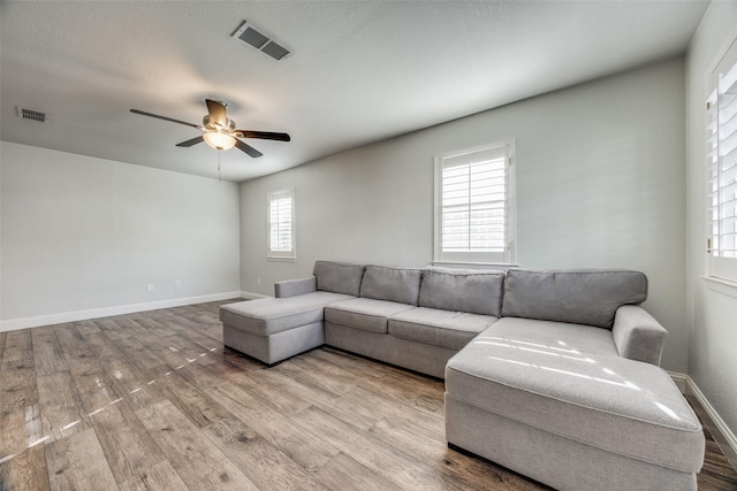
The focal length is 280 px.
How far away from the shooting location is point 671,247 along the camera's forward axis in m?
2.15

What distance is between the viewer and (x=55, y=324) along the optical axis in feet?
13.0

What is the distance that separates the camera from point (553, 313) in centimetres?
224

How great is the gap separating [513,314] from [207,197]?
571 centimetres

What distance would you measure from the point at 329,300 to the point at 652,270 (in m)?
2.91

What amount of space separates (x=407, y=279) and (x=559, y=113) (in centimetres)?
212

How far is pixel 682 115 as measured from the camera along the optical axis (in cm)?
212

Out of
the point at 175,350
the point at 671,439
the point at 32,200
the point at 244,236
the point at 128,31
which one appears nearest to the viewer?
the point at 671,439

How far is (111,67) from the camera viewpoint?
2.17m

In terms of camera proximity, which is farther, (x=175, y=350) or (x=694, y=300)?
(x=175, y=350)

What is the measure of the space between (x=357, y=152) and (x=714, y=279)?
142 inches

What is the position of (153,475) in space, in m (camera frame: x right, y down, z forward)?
(-1.05, 1.12, 1.38)

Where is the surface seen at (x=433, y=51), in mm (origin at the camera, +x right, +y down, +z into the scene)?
(467, -1397, 2031)

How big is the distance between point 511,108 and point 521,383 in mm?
2579

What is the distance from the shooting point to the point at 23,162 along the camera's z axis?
381 centimetres

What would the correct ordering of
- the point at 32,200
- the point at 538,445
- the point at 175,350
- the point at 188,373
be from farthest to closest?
the point at 32,200 → the point at 175,350 → the point at 188,373 → the point at 538,445

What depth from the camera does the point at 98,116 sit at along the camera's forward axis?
9.80 ft

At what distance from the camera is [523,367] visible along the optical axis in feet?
4.67

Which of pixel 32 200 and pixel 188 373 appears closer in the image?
pixel 188 373

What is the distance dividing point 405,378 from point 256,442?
1.23m

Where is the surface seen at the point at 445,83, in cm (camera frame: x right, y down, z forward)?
(66, -139, 243)

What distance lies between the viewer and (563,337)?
6.16 feet

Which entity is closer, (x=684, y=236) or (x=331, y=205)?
(x=684, y=236)
